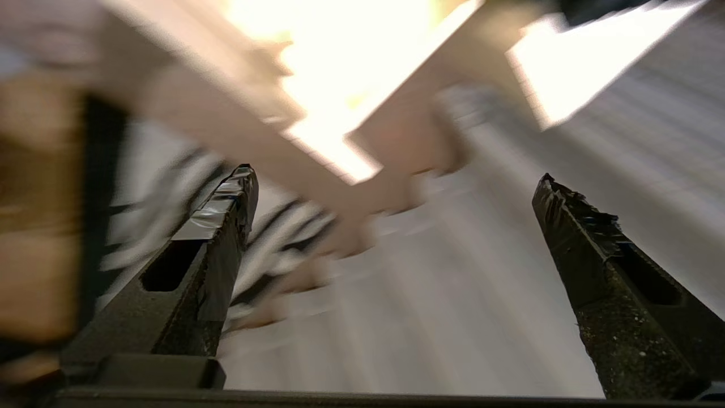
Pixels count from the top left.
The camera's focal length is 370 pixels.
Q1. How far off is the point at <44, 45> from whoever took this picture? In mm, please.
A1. Roughly 527 mm.

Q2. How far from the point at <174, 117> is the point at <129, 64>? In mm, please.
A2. Roughly 104 mm.

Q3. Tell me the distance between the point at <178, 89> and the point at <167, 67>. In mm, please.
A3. Roughly 38 mm.

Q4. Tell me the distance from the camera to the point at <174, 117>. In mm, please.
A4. Roughly 652 mm.

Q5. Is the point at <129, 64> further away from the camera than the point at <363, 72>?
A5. Yes.

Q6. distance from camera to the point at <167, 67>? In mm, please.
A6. Roughly 605 mm.

